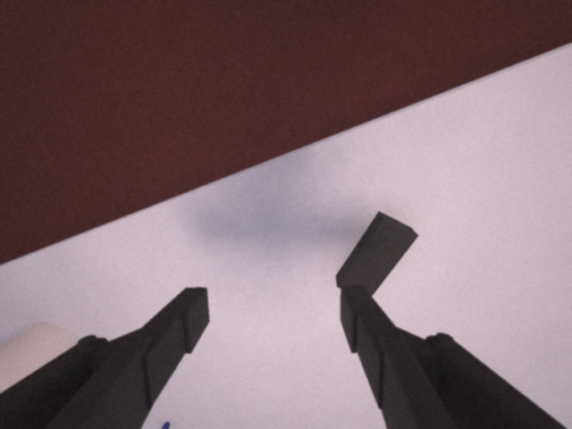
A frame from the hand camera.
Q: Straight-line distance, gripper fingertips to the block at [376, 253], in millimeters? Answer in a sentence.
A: Distance is 126 millimeters.
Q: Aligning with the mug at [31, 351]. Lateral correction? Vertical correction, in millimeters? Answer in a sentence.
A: Adjust 312 millimeters left and 151 millimeters down.
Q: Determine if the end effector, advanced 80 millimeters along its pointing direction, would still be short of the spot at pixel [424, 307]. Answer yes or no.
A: Yes.
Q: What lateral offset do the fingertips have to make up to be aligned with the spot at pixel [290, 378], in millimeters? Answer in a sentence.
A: That's 8 millimeters right.
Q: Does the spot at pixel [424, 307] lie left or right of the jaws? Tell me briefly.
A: Confirmed: right.
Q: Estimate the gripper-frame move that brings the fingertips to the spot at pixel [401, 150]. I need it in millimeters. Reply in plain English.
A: 99 millimeters right, 83 millimeters up and 97 millimeters forward to reach the spot at pixel [401, 150].
